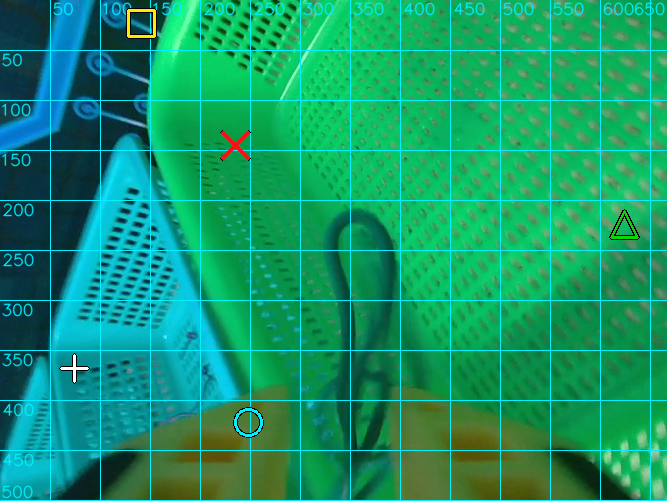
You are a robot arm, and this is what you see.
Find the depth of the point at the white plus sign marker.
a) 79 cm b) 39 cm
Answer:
b
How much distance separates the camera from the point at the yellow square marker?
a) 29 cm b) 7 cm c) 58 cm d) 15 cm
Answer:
a
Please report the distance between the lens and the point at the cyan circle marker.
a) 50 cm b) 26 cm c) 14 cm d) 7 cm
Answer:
d
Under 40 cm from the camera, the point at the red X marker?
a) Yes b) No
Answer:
a
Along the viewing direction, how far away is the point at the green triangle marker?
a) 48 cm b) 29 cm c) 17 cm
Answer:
c
